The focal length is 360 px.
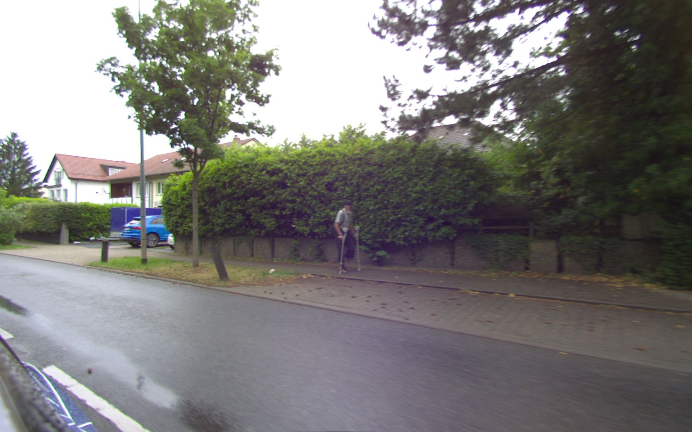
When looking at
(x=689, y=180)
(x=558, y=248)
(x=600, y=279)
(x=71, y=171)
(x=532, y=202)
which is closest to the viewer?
(x=689, y=180)

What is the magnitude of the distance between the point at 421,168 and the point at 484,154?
4.57ft

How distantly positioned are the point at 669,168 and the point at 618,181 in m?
0.84

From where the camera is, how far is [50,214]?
2278 cm

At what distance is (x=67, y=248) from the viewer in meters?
19.7

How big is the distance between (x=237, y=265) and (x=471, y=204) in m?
6.52

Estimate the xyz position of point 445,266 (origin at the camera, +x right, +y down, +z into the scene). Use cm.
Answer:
(246, 119, 845)

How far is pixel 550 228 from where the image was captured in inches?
291

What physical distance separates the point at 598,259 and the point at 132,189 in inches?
1851

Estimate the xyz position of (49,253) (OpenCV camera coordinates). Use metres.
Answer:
(-13.55, 1.75, 16.72)

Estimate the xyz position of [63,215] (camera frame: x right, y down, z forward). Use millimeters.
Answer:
(-17200, 61, 22329)

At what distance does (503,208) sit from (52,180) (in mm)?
63600

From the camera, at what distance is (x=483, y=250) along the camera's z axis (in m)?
7.98

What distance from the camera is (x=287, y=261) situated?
10.9 metres

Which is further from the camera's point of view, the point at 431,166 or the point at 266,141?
the point at 266,141

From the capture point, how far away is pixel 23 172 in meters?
52.6

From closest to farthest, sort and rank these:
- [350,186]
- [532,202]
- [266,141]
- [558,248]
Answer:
1. [558,248]
2. [532,202]
3. [350,186]
4. [266,141]

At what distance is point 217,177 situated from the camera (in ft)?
41.1

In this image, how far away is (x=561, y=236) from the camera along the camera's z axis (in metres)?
7.35

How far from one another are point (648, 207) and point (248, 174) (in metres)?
10.1

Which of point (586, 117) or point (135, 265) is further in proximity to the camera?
point (135, 265)

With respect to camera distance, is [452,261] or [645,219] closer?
[645,219]

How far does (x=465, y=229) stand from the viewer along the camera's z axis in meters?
8.43
